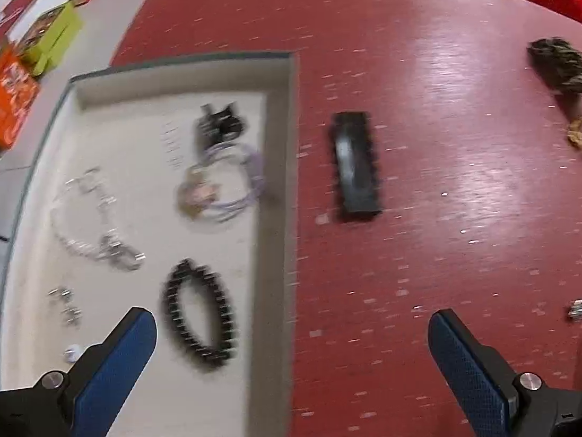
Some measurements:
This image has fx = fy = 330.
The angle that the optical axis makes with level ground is 69 degrees.
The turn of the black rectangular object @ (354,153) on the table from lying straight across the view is 88 degrees.
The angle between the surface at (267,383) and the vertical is 89 degrees.
